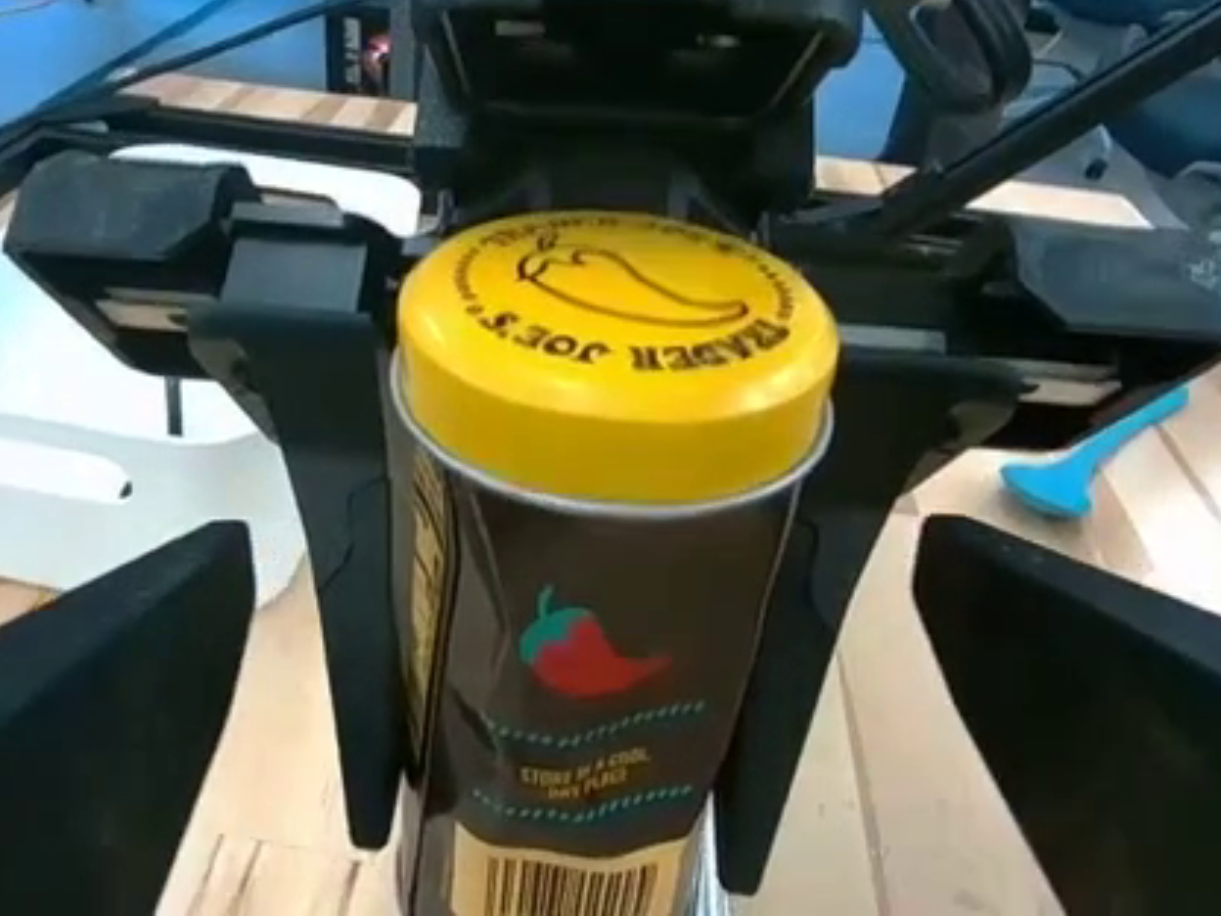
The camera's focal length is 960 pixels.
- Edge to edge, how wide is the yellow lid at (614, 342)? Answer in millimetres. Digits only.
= 45
